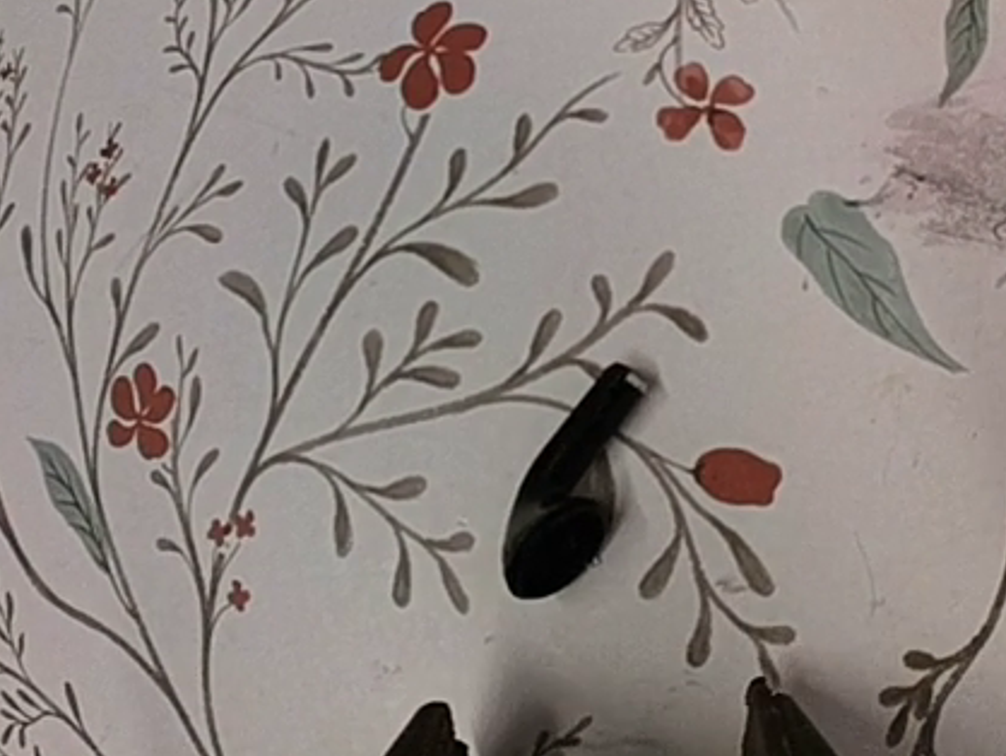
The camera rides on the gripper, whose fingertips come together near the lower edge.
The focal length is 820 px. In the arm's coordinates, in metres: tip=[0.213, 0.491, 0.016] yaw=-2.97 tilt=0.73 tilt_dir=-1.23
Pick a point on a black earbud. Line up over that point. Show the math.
Black earbud: at (561, 499)
Where the gripper would land: (611, 723)
Error right in the image: about -0.005 m
Error up in the image: about 0.030 m
Image right, in the arm's axes = (cos(yaw), sin(yaw)) = (cos(-2.97), sin(-2.97)) = (-0.985, -0.171)
Image up, in the arm's axes = (-sin(yaw), cos(yaw)) = (0.171, -0.985)
Move = error right * image right + error up * image up = -0.005 * (-0.985, -0.171) + 0.030 * (0.171, -0.985) = (0.010, -0.029) m
Goal = tip + move = (0.213, 0.491) + (0.010, -0.029) = (0.223, 0.462) m
Length of the move = sqrt(0.010^2 + (-0.029)^2) = 0.031 m
Lined up before moving (within 0.02 m)? 0.031 >= 0.02, so no
